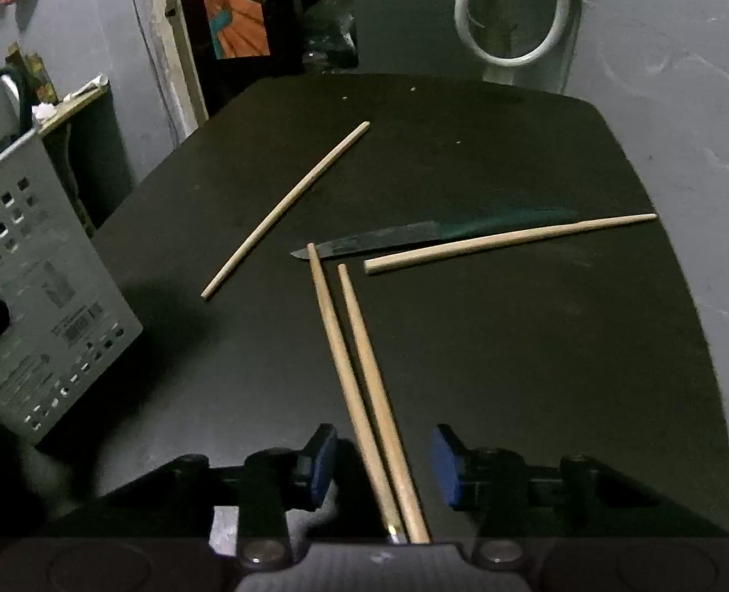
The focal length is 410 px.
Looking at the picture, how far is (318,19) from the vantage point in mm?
1462

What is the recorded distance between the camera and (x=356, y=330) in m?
0.210

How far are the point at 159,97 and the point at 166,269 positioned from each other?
2.802 ft

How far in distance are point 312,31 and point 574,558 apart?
1.879 m

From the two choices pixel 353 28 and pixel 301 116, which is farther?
pixel 353 28

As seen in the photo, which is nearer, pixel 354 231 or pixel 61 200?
pixel 61 200

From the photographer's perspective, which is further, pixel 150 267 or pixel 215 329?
pixel 150 267

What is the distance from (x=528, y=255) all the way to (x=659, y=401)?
0.123 meters

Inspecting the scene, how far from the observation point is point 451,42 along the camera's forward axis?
0.931m

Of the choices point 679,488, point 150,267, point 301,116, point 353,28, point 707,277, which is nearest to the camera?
point 679,488

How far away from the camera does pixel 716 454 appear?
140 mm

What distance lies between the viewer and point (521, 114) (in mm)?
407

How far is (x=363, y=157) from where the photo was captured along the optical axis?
1.124 ft

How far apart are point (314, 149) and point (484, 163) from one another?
15.4cm

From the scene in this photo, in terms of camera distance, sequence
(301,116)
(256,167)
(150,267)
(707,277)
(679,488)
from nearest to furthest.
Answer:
(679,488)
(707,277)
(150,267)
(256,167)
(301,116)

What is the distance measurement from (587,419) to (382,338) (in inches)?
4.44

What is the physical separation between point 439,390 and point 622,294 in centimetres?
13.8

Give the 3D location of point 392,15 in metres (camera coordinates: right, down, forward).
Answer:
(0.064, -0.780, 0.923)

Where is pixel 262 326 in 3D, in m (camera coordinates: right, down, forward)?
(-0.057, 0.016, 0.222)

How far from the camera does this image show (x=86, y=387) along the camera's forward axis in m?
0.190

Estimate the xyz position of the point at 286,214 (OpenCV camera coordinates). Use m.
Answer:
(-0.058, -0.061, 0.292)

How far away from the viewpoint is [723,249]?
180 millimetres

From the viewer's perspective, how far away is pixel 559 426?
167 millimetres
